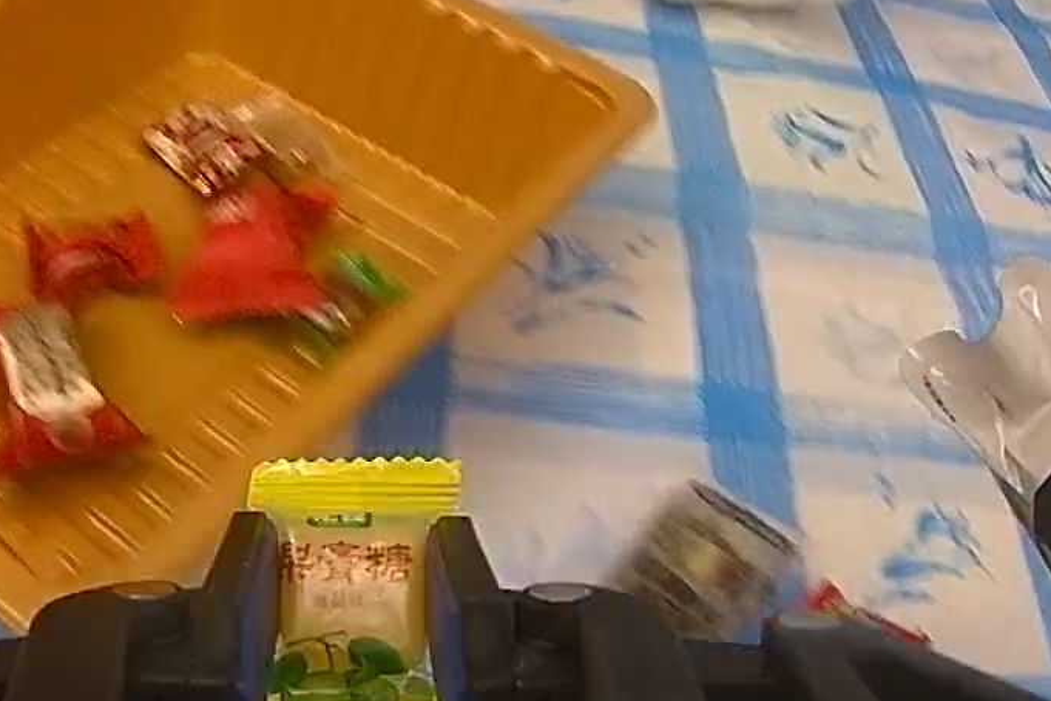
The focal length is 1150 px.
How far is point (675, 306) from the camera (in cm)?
40.8
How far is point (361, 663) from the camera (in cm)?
14.1
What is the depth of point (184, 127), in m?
0.43
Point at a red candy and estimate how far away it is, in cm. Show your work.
Position in the image: (74, 263)
Edge pixels: (28, 264), (161, 254)
Apparent size = sqrt((161 - 28)^2 + (264 - 254)^2) = 133 px
Real size: about 4.5 cm
Distance = focal length * real size / apparent size = 1150 * 4.5 / 133 = 38.9 cm
